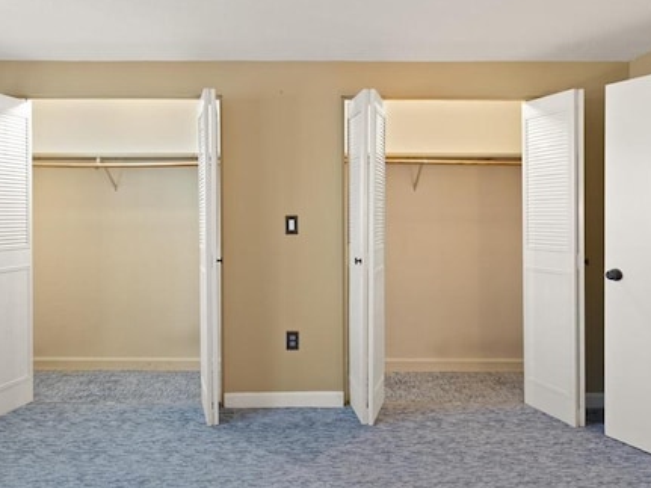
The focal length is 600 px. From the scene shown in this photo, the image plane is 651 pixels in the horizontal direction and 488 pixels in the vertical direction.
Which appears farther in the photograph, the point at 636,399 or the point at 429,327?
the point at 429,327

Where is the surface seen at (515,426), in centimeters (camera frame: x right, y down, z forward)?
(112, 108, 362)

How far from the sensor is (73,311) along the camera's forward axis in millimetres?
4853

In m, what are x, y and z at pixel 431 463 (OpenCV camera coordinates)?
(0.53, 1.10, 3.08)

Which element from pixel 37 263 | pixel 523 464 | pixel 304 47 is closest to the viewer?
pixel 523 464

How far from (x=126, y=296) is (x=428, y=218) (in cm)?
255

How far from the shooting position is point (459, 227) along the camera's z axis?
490cm

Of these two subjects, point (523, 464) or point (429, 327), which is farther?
point (429, 327)

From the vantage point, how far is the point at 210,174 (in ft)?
11.3

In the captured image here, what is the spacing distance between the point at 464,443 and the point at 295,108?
2303 millimetres

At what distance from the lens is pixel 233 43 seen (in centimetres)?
353

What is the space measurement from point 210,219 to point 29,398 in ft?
6.01

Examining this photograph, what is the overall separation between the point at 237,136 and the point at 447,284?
213 cm

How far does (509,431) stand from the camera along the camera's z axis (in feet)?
11.6

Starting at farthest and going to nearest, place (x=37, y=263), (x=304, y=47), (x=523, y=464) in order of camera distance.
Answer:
(x=37, y=263)
(x=304, y=47)
(x=523, y=464)

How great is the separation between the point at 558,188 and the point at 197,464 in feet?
8.62

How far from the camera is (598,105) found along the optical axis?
4.03 meters

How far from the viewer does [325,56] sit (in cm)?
384

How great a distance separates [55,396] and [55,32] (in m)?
2.44

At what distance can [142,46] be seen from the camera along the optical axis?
3.57 meters

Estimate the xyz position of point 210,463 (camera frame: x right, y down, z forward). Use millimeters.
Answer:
(-581, 1103, 3055)

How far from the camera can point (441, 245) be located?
4907 mm

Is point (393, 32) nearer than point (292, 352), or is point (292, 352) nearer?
point (393, 32)
